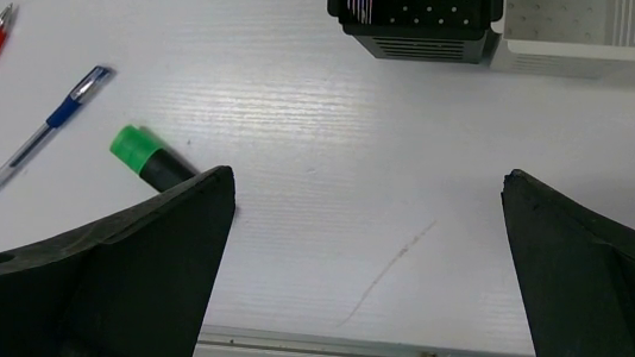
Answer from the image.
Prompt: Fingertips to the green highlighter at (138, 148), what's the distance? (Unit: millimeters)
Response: 265

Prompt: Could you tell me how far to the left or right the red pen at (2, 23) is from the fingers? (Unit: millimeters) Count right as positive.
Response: -314

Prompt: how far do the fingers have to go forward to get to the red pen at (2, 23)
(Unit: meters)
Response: 0.224

